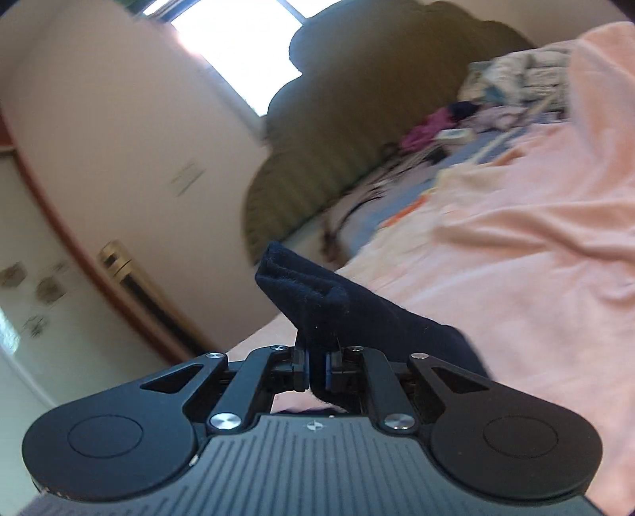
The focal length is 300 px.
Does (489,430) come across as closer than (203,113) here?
Yes

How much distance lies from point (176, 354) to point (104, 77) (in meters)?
1.60

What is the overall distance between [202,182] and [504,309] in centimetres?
129.6

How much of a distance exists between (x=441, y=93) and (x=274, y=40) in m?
0.84

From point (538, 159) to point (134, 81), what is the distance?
64.19 inches

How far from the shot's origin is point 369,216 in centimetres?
80.9

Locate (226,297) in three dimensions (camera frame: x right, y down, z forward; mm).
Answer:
(-434, 157, 1393)

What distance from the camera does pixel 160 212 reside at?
125.8 centimetres

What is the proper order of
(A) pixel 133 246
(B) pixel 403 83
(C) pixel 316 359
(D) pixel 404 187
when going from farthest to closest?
(A) pixel 133 246 → (B) pixel 403 83 → (D) pixel 404 187 → (C) pixel 316 359

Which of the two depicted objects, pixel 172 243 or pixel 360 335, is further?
pixel 172 243

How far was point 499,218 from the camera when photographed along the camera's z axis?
0.28 metres

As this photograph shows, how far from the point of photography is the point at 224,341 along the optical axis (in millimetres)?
1461

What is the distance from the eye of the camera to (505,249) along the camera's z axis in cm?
26.5

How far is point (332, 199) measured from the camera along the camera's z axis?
126.7cm

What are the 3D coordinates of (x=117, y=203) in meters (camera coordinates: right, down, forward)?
(-0.998, -0.318, 1.226)

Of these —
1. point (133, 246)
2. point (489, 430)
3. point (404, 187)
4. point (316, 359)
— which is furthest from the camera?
point (133, 246)

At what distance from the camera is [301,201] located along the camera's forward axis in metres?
1.26

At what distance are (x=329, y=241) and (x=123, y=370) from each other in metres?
1.15

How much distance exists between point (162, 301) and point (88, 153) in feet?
2.99

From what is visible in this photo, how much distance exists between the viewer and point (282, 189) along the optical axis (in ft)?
4.07

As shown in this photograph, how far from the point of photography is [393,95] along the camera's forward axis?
113.7 cm

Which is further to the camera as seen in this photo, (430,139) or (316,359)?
(430,139)

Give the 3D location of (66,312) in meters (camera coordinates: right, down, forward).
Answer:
(-1.177, 0.220, 1.012)
